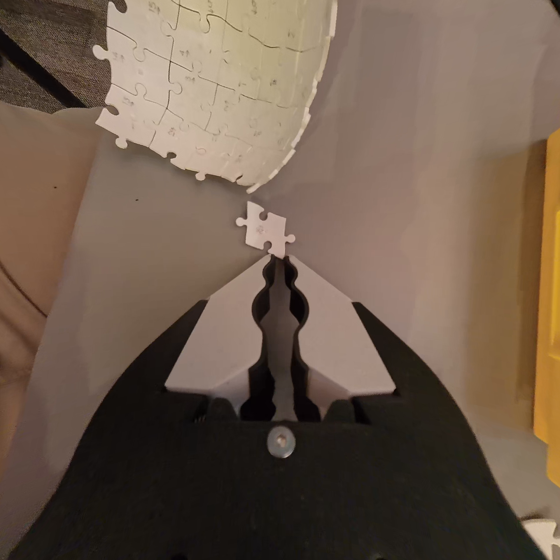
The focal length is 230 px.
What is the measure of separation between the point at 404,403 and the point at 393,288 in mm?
104

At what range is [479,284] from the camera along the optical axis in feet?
0.493

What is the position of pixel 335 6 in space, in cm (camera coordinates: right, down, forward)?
(2.0, -9.6, 8.3)

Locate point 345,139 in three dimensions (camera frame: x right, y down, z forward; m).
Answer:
(0.044, -0.093, 0.156)

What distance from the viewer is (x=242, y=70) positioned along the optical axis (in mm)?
139

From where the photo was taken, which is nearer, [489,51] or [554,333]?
[554,333]

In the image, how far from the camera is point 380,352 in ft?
0.244

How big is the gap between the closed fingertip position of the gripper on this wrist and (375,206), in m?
0.070

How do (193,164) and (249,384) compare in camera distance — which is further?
(193,164)

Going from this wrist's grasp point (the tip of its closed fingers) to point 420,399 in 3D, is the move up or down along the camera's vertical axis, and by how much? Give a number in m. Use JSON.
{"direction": "down", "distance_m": 0.046}

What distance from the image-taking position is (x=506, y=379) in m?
0.148

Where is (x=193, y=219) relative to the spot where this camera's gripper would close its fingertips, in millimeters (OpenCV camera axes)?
(-59, -26, 5)

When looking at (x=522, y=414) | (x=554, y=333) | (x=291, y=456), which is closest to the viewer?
(x=291, y=456)

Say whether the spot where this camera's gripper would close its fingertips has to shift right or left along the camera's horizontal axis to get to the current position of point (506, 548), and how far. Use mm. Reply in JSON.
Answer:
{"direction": "right", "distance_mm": 36}

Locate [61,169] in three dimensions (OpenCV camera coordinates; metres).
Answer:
(-0.180, -0.091, 0.193)

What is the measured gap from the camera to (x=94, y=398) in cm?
15.6

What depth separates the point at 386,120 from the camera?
0.509ft

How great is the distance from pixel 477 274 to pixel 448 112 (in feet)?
0.352

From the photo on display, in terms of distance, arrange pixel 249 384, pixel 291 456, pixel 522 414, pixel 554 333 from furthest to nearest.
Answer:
1. pixel 522 414
2. pixel 554 333
3. pixel 249 384
4. pixel 291 456

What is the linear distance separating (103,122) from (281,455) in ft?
0.584

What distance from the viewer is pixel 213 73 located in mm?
142

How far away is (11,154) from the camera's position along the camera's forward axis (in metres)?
0.188

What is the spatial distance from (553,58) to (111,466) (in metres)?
0.297

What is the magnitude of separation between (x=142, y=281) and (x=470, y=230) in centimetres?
21.8

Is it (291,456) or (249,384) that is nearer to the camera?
(291,456)

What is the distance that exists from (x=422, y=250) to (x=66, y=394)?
0.253 m

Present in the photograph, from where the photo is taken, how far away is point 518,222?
15.0cm
